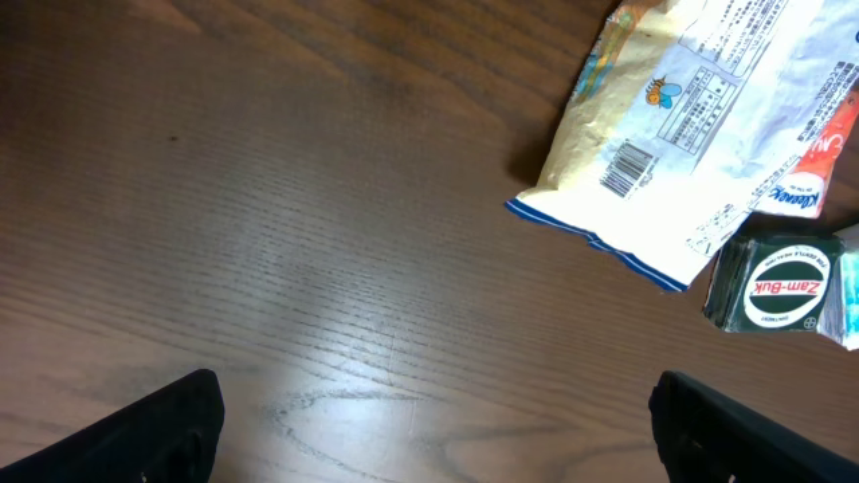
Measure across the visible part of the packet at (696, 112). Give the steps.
Physical span ≈ 11.1 cm
Edges: (591, 55), (794, 166)
Span in pixels = √((794 − 591)² + (166 − 55)²) = 231 px
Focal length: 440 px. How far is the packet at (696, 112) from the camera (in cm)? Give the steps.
Depth = focal length × physical span / span in pixels = 440 × 11.1 / 231 = 21.1 cm
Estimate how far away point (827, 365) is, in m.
0.318
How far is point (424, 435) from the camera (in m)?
0.302
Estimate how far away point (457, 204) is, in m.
0.253
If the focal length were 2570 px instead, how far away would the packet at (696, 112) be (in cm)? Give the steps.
Depth = focal length × physical span / span in pixels = 2570 × 11.1 / 231 = 123.5 cm
